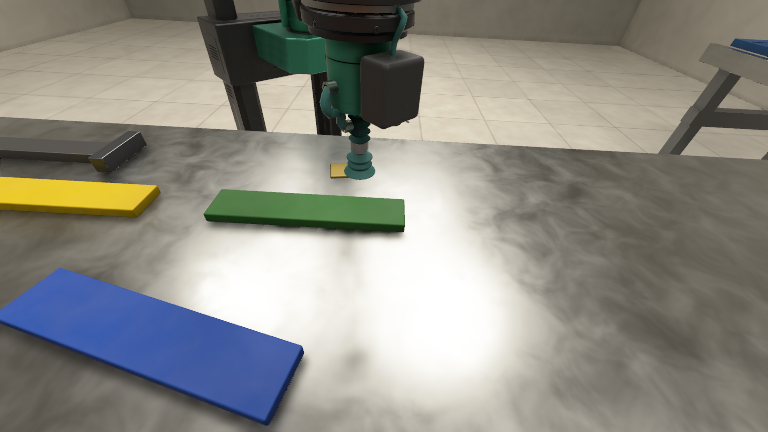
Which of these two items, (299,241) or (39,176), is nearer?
(299,241)

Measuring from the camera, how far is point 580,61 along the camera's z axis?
449.6 centimetres

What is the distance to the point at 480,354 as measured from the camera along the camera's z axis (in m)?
0.28

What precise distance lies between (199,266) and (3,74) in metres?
4.84

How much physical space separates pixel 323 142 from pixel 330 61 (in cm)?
40.2

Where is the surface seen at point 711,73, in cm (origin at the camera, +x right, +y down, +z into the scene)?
(417.8, -181.8, 384.4)

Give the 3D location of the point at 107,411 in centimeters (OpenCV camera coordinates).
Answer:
(-21.4, 15.2, 23.4)

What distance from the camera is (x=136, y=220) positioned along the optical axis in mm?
391

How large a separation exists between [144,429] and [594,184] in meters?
0.63

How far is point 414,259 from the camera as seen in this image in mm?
362

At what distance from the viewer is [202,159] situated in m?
0.51

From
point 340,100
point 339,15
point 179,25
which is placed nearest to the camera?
point 339,15

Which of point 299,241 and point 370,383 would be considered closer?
point 370,383

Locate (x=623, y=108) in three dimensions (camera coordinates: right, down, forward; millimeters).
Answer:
(2480, -1113, 3121)

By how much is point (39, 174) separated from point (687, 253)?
0.92 m

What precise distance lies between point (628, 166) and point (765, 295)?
274 millimetres

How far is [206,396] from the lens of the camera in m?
0.23

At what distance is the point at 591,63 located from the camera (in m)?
4.44

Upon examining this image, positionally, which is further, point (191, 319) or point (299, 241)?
point (299, 241)

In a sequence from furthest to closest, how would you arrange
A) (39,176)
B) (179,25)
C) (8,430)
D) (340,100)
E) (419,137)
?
1. (179,25)
2. (419,137)
3. (39,176)
4. (8,430)
5. (340,100)

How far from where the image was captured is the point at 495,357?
0.28 metres

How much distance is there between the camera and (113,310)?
0.28 meters

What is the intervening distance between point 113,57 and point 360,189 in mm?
4943
